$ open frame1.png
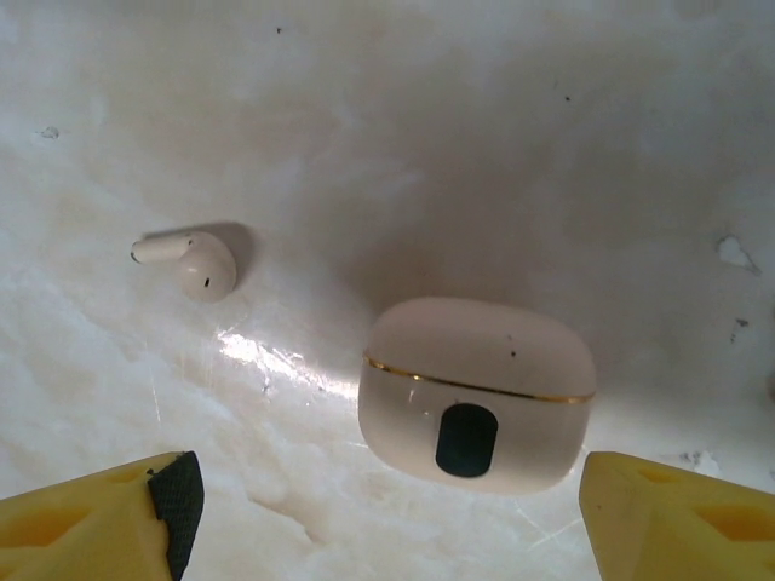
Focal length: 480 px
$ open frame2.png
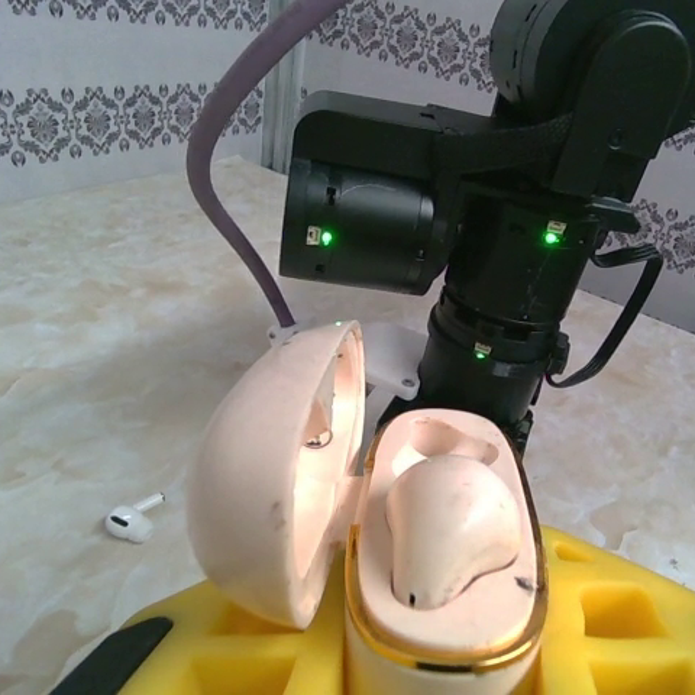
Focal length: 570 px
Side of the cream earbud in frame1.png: left.
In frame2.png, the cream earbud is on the right.
